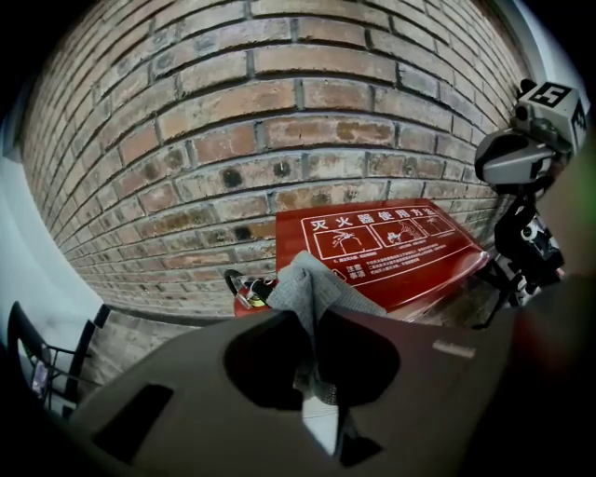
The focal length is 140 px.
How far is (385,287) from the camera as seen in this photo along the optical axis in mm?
132

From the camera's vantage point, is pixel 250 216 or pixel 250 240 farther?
pixel 250 240

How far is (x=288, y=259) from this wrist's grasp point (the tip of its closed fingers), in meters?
0.068

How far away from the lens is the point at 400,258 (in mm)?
155

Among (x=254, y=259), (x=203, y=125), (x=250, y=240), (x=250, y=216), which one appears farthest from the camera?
(x=254, y=259)

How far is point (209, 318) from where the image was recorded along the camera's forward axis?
53.9 cm

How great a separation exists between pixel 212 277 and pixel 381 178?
1.647ft

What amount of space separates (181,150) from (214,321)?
72.8cm

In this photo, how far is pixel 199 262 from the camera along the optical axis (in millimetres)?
326

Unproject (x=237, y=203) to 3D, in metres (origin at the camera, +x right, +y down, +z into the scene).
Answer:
(-0.122, -0.062, 0.252)

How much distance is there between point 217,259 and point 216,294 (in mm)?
189

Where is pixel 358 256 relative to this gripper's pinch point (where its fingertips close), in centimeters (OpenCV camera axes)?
(6.3, -2.8, 5.4)

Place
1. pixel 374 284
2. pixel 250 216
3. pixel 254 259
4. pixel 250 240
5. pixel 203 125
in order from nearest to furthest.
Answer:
pixel 374 284
pixel 203 125
pixel 250 216
pixel 250 240
pixel 254 259

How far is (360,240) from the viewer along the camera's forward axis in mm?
183

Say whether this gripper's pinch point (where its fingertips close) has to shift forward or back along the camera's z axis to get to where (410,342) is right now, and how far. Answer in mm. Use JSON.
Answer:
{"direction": "back", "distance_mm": 73}

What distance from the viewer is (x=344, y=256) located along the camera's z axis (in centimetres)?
16.7

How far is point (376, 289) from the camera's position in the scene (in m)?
0.132

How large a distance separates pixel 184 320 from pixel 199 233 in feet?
2.172

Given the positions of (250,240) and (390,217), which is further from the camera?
(250,240)

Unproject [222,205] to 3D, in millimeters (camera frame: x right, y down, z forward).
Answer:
(-153, -59, 249)

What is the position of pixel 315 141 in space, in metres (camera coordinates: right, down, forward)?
(0.023, -0.156, 0.205)

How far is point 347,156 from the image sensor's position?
0.224 meters

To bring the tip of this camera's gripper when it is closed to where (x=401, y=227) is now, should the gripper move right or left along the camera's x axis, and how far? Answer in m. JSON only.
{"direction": "right", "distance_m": 0.151}

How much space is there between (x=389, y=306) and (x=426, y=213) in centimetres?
22.1

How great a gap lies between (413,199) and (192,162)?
1.467 ft

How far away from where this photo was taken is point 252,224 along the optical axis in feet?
0.928

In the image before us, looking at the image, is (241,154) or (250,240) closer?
(241,154)
